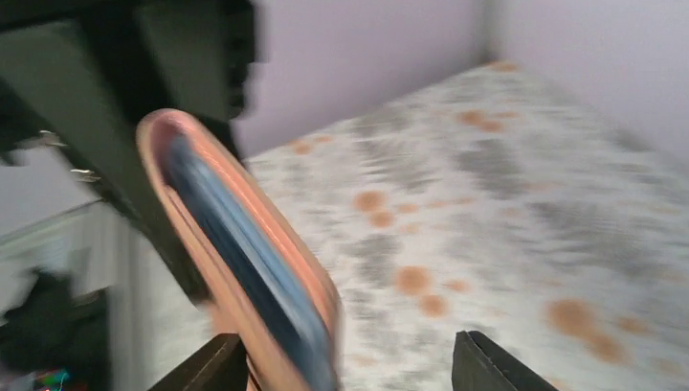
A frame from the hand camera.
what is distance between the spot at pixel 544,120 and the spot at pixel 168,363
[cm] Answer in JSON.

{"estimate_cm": 62.9}

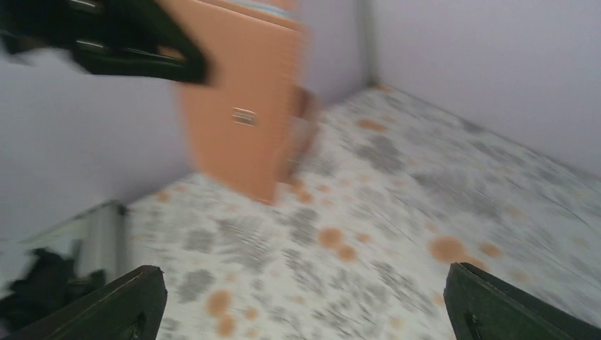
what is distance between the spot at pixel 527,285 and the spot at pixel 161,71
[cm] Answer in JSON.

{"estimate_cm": 45.4}

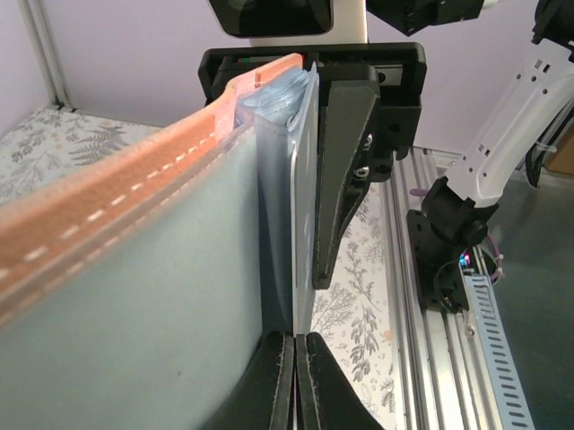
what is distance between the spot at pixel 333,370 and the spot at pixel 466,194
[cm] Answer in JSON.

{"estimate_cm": 47.7}

